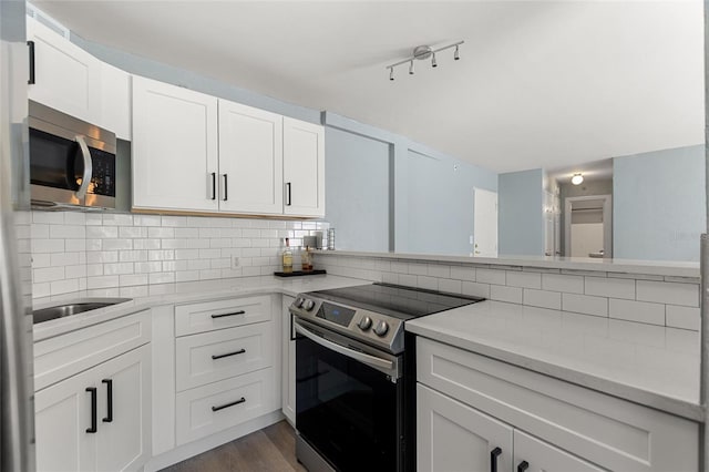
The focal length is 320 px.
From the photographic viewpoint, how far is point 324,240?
115 inches

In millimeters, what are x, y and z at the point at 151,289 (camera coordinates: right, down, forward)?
(-1243, 328, 1949)

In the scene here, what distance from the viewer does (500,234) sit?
624cm

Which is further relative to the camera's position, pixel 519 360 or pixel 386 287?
pixel 386 287

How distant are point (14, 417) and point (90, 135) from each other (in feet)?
5.57

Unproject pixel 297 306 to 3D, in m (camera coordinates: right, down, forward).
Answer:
(-0.31, 0.38, 1.72)

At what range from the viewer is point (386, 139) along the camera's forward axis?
12.1ft

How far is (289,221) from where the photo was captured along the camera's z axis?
112 inches

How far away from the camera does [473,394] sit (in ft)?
3.28

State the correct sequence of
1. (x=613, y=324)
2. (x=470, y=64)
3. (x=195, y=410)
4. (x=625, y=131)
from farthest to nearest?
(x=625, y=131)
(x=470, y=64)
(x=195, y=410)
(x=613, y=324)

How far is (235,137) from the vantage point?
2209 mm

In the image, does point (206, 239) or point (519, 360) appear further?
point (206, 239)

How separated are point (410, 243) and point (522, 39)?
250 cm

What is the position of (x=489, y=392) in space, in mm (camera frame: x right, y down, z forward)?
(408, 475, 966)

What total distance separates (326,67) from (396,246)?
2.09m

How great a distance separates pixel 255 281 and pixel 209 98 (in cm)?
128

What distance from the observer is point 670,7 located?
1.72 metres

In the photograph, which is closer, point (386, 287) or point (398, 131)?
point (386, 287)

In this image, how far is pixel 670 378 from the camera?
72cm

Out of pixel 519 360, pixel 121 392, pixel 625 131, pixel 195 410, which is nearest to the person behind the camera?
pixel 519 360

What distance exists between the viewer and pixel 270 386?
2.04 meters

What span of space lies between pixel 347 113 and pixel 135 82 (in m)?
1.82

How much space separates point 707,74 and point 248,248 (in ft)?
8.39
